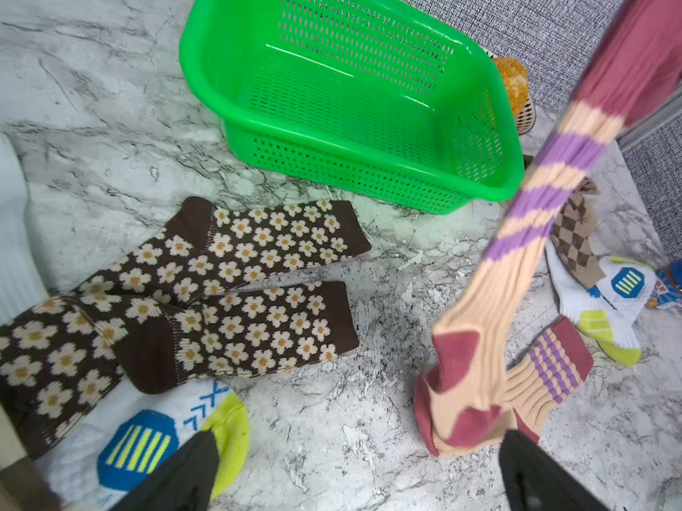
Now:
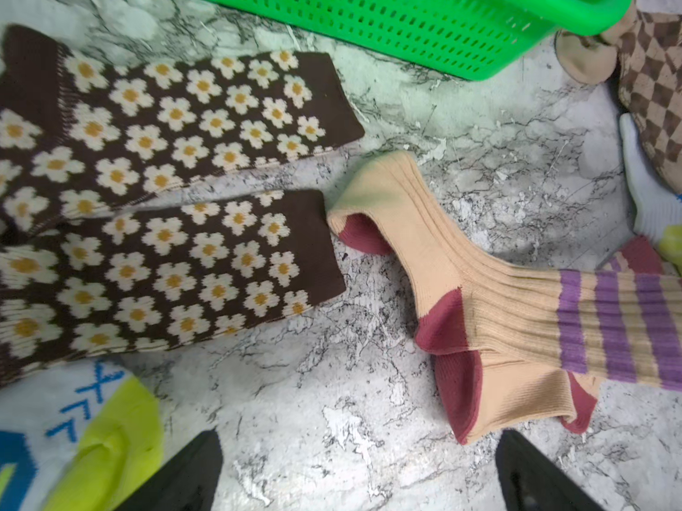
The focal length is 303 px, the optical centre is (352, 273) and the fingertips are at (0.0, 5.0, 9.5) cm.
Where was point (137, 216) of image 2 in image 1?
[240, 295]
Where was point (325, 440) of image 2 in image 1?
[344, 449]
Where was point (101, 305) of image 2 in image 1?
[217, 346]
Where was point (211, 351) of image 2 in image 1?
[274, 381]
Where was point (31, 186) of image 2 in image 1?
[189, 277]
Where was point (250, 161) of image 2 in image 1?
[304, 264]
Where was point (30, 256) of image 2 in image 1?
[193, 315]
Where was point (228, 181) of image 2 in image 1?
[288, 275]
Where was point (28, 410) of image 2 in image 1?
[175, 406]
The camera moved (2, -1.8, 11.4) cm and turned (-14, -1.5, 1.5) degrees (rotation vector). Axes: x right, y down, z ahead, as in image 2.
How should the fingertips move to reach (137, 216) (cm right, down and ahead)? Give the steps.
In image 1: (240, 295)
Lens distortion: small
Without the rotation = (240, 295) rotated by (14, 1.5, -1.5) degrees = (247, 223)
Shift in x = 247 - 137 = 110 px
Pixels from centre = 247 - 352 = -105 px
Depth = (focal length * move right - pixels from centre * move ahead) / shift = (303 * 2 - (-105) * 11.4) / 110 = (606 - (-1197)) / 110 = 1803 / 110 = 16.4 cm
Right of the camera = (x - centre x) * depth / focal length = (137 - 352) * 16.4 / 303 = -11.6 cm
Down from the camera = (y - centre y) * depth / focal length = (216 - 273) * 16.4 / 303 = -3.1 cm
From the fingertips = (right, down, depth) - fingertips = (-11.6, -3.1, 16.4) - (0.0, 5.0, 9.5) = (-11.6, -8.1, 6.9) cm
Would the fingertips close on that exact spot? no
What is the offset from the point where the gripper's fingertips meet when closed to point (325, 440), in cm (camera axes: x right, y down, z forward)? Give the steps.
In image 1: (344, 449)
Lens distortion: small
Without the rotation = (344, 449) rotated by (14, 1.5, -1.5) degrees = (356, 361)
Shift in y = 361 - 440 = -79 px
Pixels from centre = 361 - 273 = 88 px
Depth = (focal length * move down - pixels from centre * move ahead) / shift = (303 * (-1.8) - 88 * 11.4) / (-79) = (-545.4 - 1003.2) / (-79) = -1548.6 / (-79) = 19.6 cm
Right of the camera: about -1.8 cm
Down from the camera: about 10.2 cm
From the fingertips = (right, down, depth) - fingertips = (-1.8, 10.2, 19.6) - (0.0, 5.0, 9.5) = (-1.8, 5.2, 10.1) cm
Would the fingertips close on that exact spot? no
